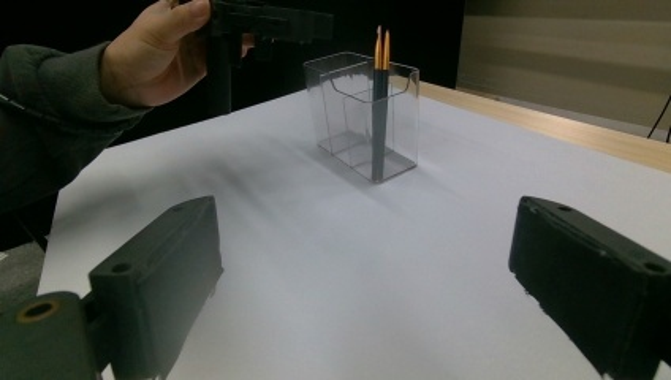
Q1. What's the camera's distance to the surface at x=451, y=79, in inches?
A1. 56.6in

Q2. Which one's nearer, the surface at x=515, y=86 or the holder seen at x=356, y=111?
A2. the holder seen at x=356, y=111

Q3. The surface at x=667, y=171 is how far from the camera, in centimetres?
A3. 32.9cm

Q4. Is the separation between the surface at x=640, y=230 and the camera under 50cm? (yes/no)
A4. yes

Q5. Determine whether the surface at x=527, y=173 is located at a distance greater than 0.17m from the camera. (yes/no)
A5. yes

